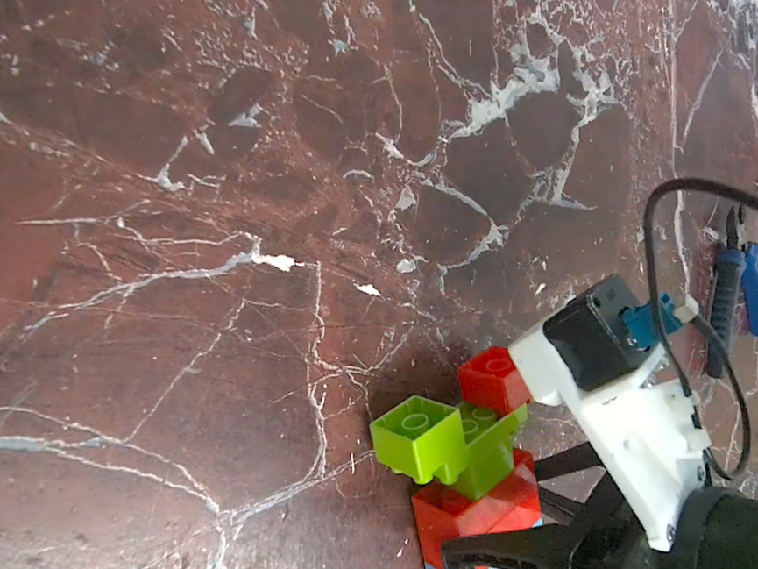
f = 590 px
Measured across, the green lego brick seen at 417,431 comes to 4.3 cm.
The green lego brick seen at 417,431 has a depth from the camera of 27.3 cm.
The camera is separated from the red block seen at 493,387 by 30.7 cm.
